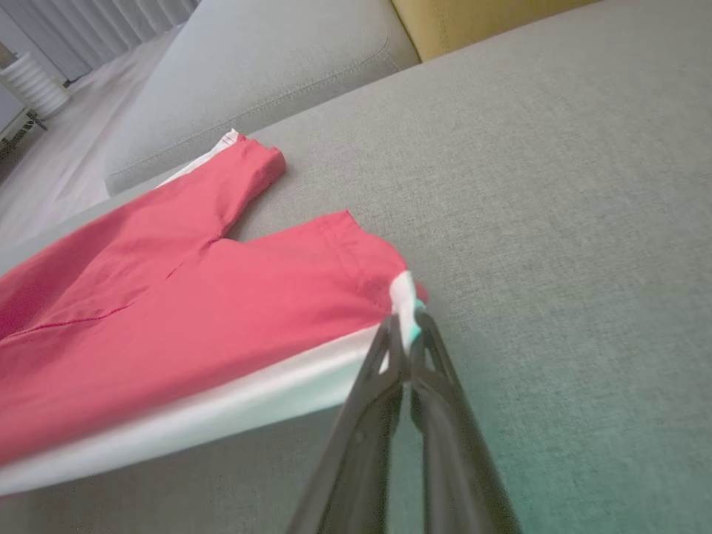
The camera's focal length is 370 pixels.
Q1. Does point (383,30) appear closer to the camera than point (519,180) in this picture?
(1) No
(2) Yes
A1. 1

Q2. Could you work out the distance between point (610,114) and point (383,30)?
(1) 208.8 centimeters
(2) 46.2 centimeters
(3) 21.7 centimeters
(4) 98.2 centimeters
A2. 2

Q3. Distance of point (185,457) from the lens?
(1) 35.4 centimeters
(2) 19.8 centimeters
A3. 2

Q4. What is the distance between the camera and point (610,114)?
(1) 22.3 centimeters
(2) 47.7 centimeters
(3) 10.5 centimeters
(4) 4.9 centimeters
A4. 1

